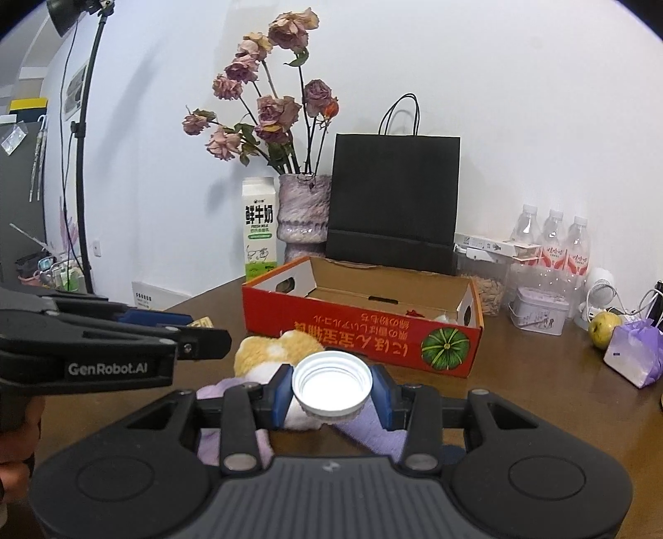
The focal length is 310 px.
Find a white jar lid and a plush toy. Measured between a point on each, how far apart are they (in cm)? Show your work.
White jar lid: at (332, 384), depth ~ 13.0 cm
Plush toy: at (269, 357), depth ~ 28.8 cm
Gap in the image plane ~ 6.3 cm
Depth gap = 28.8 - 13.0 = 15.8 cm
Straight-line distance = sqrt(gap in the image plane**2 + depth gap**2) = sqrt(6.3**2 + 15.8**2) = 17.0 cm
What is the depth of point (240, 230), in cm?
83.4
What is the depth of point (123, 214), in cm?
106.1
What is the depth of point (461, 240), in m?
0.53
